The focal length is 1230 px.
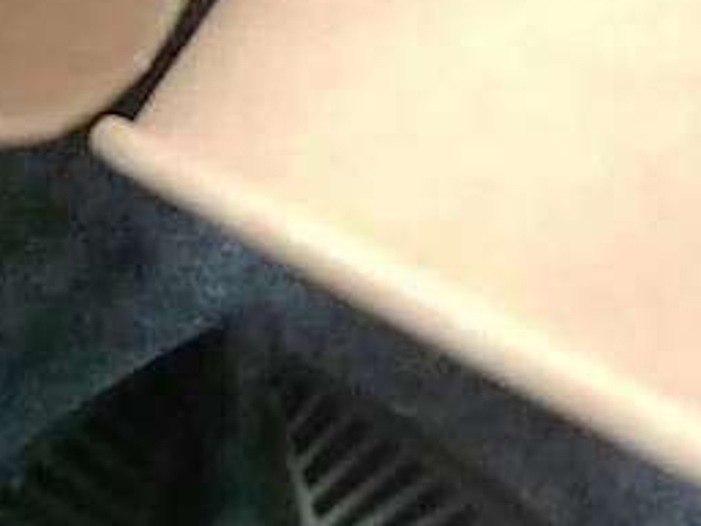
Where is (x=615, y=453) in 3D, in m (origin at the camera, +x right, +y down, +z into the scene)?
(0.028, 0.020, 0.136)

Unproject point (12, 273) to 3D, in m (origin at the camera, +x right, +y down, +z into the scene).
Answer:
(-0.039, 0.001, 0.139)

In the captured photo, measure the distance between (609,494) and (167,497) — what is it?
0.052 metres

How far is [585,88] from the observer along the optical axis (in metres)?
0.071

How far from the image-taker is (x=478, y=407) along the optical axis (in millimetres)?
136

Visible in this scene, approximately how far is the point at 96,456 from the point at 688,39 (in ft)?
0.211

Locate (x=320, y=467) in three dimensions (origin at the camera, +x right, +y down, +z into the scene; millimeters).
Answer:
(-3, 17, 107)

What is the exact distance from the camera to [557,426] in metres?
0.136

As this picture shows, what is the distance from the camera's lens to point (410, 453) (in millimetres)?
107

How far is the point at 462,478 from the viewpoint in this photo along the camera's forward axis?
104 mm

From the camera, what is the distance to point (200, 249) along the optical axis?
0.139 metres

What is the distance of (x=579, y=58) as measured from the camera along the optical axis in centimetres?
7.2

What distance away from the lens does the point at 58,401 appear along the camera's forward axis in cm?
13.9

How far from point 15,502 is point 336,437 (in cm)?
2.8

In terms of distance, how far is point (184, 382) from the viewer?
0.123 meters
